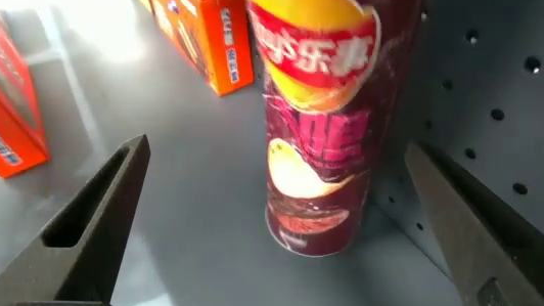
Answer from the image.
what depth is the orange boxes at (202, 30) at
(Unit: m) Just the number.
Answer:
0.286
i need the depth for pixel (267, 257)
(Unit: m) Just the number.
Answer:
0.233
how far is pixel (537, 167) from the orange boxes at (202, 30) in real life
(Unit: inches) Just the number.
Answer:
9.8
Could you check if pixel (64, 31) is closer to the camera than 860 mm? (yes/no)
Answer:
yes
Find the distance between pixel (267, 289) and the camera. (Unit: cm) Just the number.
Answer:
21.9
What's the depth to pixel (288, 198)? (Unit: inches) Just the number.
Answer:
7.5
